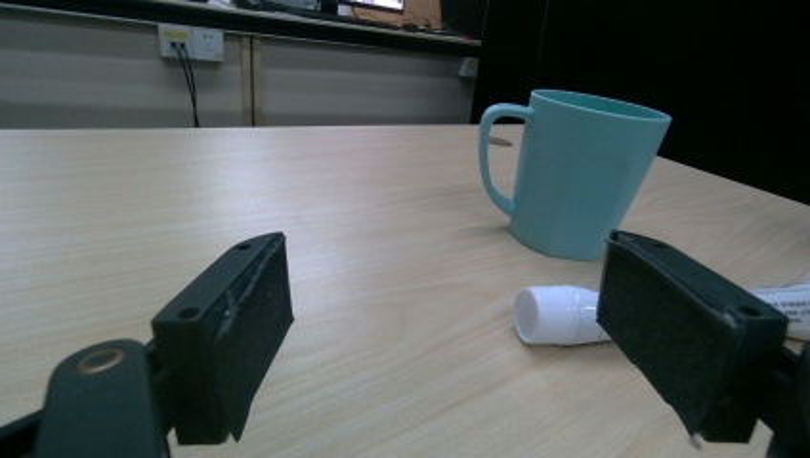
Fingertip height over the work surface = 7.7 cm
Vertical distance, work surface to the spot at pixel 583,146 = 8.0 cm
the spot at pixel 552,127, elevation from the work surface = 8.6 cm
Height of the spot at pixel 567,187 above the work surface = 5.2 cm
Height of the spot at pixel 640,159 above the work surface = 7.7 cm
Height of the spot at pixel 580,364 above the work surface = 0.0 cm
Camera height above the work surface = 13.4 cm
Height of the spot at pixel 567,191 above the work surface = 5.0 cm
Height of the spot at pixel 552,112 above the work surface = 9.5 cm
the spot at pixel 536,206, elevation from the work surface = 3.3 cm
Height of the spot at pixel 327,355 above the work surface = 0.0 cm
